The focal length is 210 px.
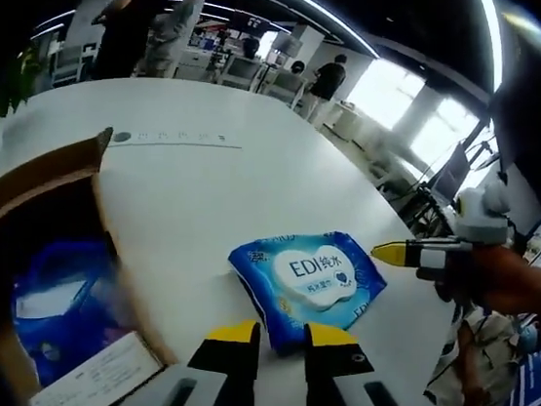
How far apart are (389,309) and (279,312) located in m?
0.221

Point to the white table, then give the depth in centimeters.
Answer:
(205, 189), 28.4 centimeters

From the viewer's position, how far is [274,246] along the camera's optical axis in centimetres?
20.7

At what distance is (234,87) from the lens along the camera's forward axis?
7.387ft

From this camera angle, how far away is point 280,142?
0.527m

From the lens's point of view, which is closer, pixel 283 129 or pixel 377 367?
pixel 377 367

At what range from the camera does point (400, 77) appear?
319.2cm

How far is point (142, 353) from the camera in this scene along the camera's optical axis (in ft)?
0.236

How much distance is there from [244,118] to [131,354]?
1.950ft

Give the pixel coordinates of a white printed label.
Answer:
[93,382]

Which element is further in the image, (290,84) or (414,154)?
(414,154)

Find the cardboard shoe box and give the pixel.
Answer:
(54, 266)

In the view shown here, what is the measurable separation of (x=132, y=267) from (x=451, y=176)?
98.8 centimetres

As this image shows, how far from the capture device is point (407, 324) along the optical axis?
9.42 inches

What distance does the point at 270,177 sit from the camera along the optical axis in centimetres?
37.8

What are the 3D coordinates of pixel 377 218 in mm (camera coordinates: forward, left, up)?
(460, -266, -33)

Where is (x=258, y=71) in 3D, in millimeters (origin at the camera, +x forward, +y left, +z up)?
(2160, 165, 1627)

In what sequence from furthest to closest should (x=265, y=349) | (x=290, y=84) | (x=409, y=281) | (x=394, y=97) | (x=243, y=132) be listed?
(x=394, y=97) > (x=290, y=84) > (x=243, y=132) > (x=409, y=281) > (x=265, y=349)

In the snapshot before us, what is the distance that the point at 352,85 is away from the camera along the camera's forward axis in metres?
3.987

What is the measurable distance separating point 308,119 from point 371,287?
334.3cm
